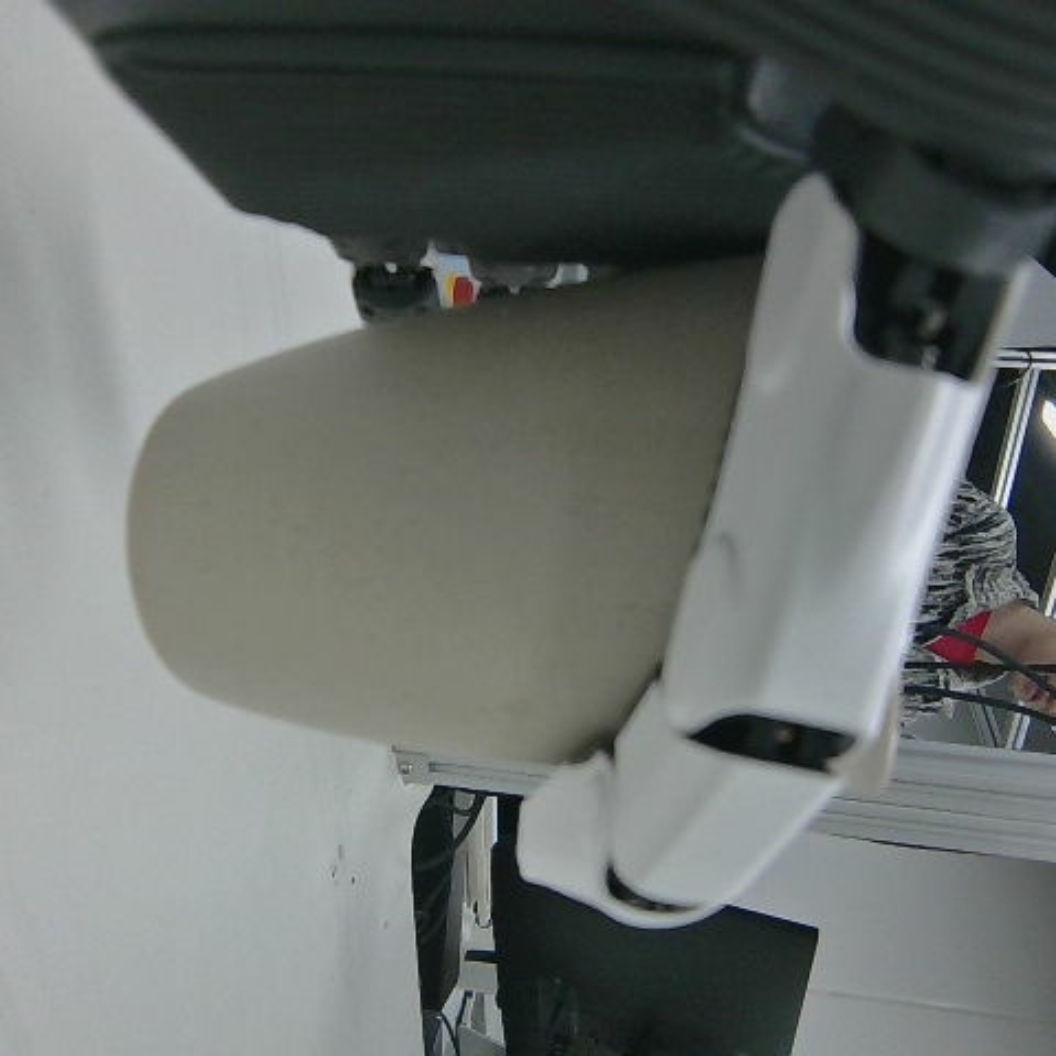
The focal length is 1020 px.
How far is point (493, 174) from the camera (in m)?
0.089
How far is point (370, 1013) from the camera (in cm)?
69.0
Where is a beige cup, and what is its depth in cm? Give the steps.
Location: (443, 531)
Edges: (426, 317), (507, 759)
Size in pixels = √((507 - 426)² + (759 - 317)²) = 449 px
Physical size ≈ 5.5 cm
Distance = focal length × physical size / size in pixels = 1020 × 5.5 / 449 = 12.5 cm
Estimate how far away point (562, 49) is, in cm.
7.2
